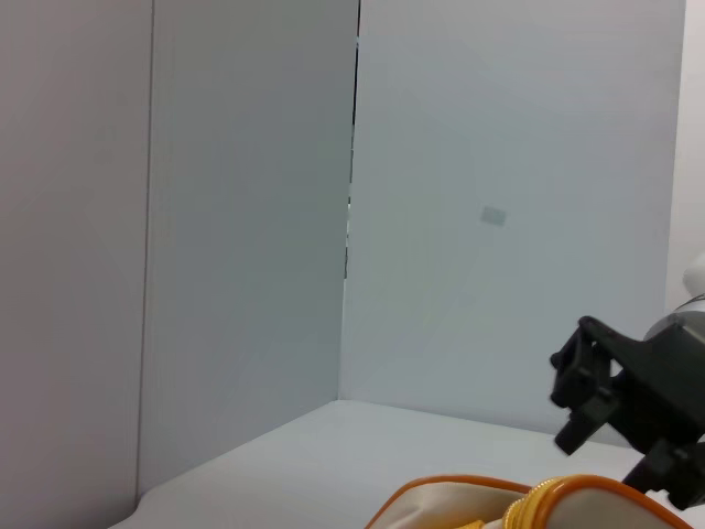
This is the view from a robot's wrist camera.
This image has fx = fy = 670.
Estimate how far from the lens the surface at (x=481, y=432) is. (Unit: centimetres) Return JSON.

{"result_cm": 82.2}

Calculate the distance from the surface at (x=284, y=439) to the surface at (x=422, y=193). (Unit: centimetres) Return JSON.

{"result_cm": 36.5}

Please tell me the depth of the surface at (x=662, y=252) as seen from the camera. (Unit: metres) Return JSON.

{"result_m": 0.784}

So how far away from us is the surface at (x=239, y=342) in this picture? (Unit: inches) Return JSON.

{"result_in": 27.9}

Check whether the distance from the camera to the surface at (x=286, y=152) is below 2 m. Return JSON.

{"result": true}

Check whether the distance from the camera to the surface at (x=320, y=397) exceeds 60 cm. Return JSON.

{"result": true}

